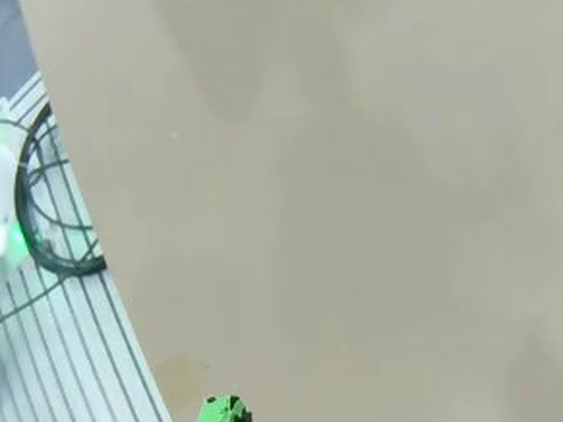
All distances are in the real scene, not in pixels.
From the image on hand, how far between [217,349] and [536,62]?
249 mm

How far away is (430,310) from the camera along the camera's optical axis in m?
0.358

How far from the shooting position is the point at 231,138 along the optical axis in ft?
1.495

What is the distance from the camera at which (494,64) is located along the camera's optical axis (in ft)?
1.216

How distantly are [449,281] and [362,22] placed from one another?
6.77 inches

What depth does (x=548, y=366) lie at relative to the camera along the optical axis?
319mm

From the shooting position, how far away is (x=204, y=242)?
1.464ft

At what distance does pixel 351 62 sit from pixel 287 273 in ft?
0.435

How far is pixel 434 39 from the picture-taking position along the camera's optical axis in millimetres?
395

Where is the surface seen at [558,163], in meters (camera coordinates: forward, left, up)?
(0.340, -0.140, 0.025)

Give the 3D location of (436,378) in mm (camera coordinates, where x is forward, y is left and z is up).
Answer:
(348, -78, -86)

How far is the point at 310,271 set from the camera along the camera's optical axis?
15.80 inches

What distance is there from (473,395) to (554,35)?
0.197 meters

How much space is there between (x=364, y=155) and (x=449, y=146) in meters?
0.051

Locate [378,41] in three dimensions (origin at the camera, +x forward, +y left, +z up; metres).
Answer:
(0.414, -0.057, 0.102)

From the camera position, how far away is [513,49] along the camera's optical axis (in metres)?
0.367

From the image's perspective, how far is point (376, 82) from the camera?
0.409 m

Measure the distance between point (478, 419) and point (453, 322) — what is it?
51mm
